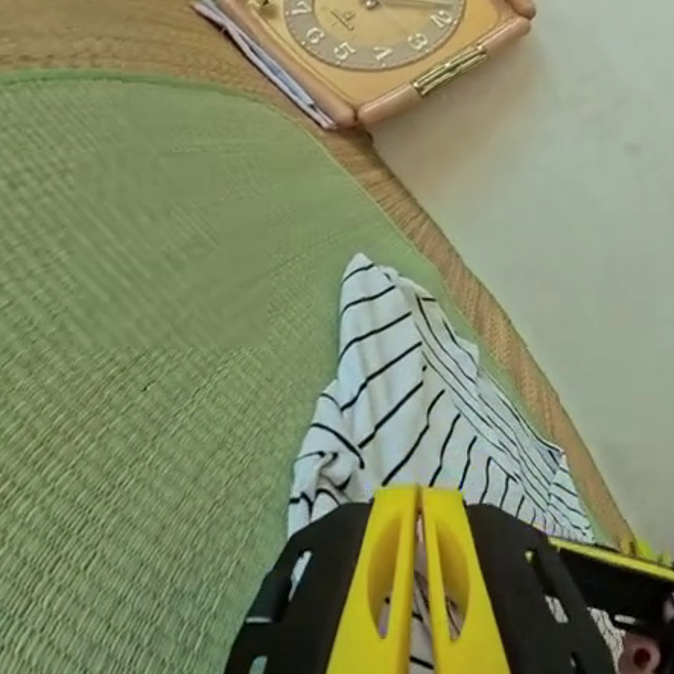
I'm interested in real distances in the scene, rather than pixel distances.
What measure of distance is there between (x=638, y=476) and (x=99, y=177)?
43.54 inches

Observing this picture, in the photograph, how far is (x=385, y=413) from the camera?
260mm

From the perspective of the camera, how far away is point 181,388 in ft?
0.56

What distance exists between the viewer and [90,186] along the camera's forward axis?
7.90 inches

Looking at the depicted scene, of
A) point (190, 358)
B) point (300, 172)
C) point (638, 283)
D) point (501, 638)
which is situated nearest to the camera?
point (501, 638)

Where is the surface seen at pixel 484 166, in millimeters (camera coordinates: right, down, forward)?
(228, -300, 698)

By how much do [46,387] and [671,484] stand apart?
1173 millimetres

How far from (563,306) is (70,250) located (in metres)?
0.78

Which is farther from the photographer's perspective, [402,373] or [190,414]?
[402,373]

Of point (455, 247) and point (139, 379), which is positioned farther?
point (455, 247)

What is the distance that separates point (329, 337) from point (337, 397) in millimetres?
50

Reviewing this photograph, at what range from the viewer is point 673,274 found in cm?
65.3

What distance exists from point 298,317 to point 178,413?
0.12 meters

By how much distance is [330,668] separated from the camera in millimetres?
58

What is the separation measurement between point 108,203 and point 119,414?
118 mm

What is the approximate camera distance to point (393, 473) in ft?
0.77

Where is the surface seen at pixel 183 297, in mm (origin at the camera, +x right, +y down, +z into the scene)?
(-72, -22, 204)

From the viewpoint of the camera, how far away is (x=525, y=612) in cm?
6.4

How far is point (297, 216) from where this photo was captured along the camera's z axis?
13.93 inches

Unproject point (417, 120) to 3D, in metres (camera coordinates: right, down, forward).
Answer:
(0.115, -0.370, 0.699)

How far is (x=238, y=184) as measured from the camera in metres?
0.32

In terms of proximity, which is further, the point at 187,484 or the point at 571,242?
the point at 571,242

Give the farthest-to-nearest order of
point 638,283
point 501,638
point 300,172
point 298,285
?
point 638,283 → point 300,172 → point 298,285 → point 501,638
